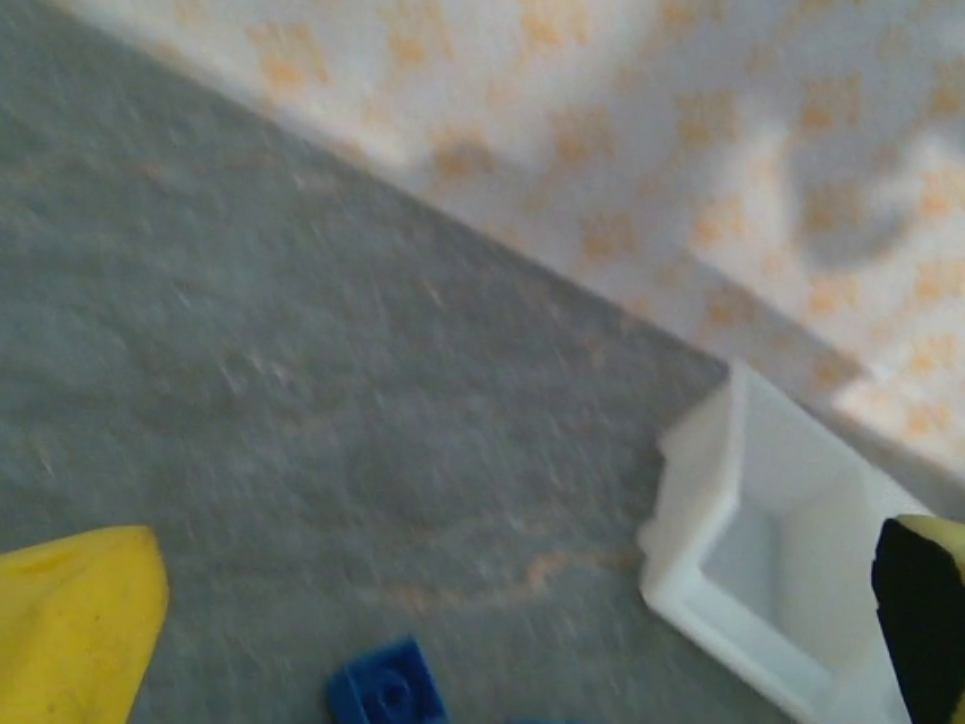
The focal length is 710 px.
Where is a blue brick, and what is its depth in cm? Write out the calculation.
Pixel: (384, 692)
Opposite edges: (328, 681), (434, 681)
Size in pixels = 434 - 328 = 106 px
Actual size ≈ 3.9 cm
Depth = focal length * actual size / size in pixels = 710 * 3.9 / 106 = 26.1 cm
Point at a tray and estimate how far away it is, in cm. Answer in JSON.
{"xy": [686, 508], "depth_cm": 38.9}
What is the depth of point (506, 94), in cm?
52.3
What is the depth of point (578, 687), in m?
0.327
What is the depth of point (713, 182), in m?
0.571
